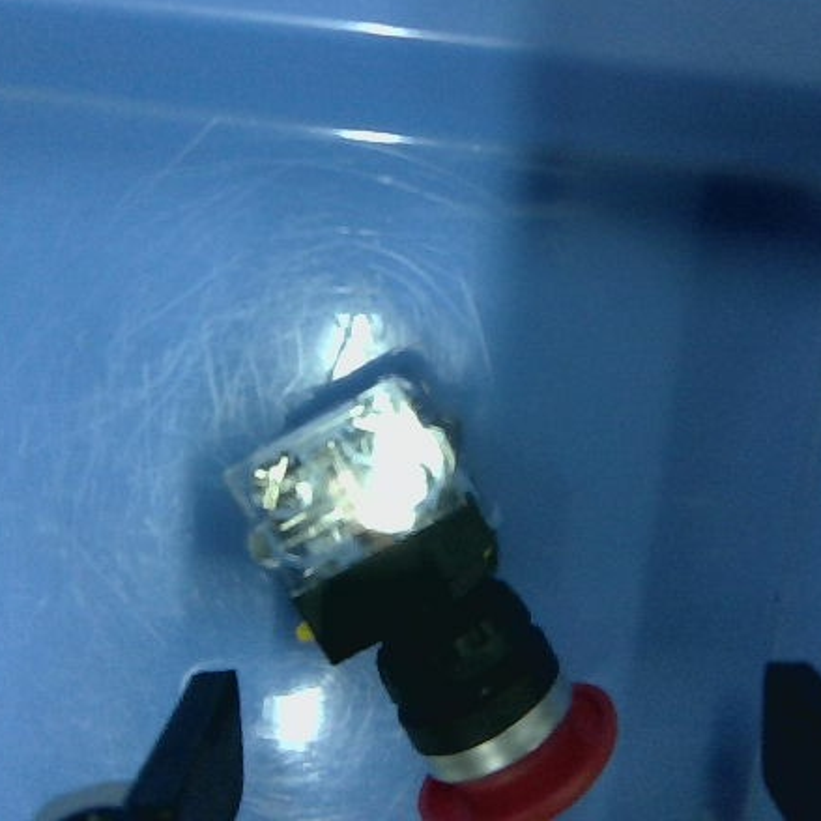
[request] to get to the red cap, which way does the gripper go and how far on each axis
Answer in cm. Leave out the unit. Positive means right and down and forward.
[reply] (0.8, 0.8, -1.8)
[request] Compute the displacement from the fingertips to the blue tray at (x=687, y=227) in the end-effector frame. Answer in cm. Leave out the unit. Use signs: + is right and down and forward.
[reply] (3.5, -8.4, 0.6)
